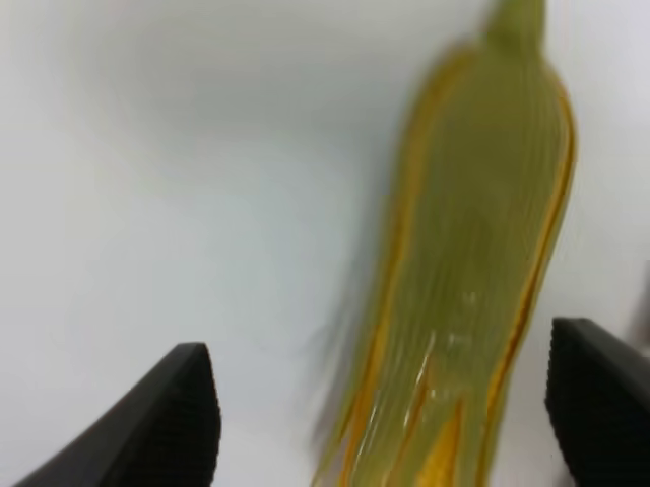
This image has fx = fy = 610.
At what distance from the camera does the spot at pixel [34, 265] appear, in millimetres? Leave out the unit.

231

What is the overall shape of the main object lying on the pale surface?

Long, with a narrow tip

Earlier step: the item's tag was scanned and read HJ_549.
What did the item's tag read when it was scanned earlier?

The tag read HJ_549.

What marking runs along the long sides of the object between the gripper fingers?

Thin orange-yellow lines run along its long edges.

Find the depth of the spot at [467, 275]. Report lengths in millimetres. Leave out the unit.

194

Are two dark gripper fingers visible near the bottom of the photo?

Yes, two are visible.

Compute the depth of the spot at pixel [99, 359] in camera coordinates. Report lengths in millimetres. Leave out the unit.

232

